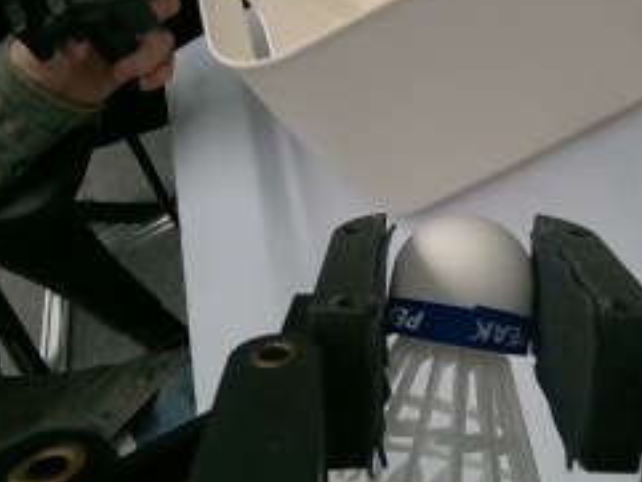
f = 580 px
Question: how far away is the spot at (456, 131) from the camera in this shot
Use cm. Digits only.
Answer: 27.4

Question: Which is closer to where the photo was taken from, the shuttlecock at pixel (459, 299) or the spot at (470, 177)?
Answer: shuttlecock at pixel (459, 299)

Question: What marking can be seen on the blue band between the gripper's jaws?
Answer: The blue band has white capital letters on it, including "PEAK".

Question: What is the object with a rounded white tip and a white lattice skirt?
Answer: It is a shuttlecock.

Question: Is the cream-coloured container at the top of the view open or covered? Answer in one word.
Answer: Open

